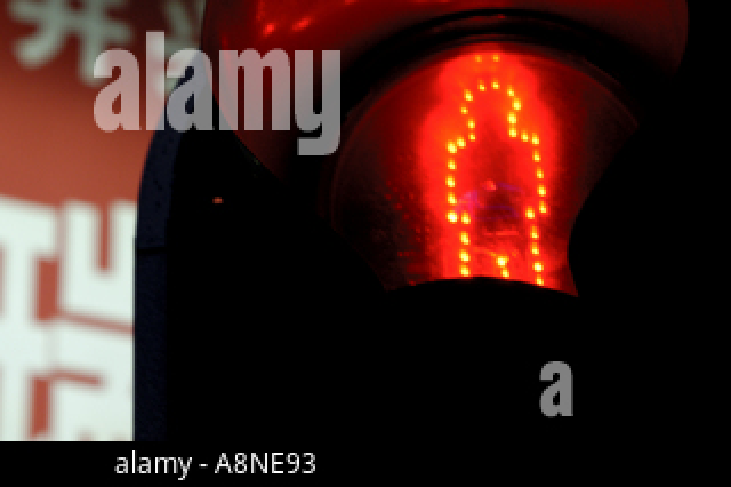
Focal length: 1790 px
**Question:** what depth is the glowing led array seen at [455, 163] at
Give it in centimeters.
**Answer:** around 121.4 cm

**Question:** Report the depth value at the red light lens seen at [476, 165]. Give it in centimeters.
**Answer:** around 121.0 cm

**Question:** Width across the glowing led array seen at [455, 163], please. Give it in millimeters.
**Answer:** around 68 mm

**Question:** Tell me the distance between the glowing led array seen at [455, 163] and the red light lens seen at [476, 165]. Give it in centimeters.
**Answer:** around 1.4 cm

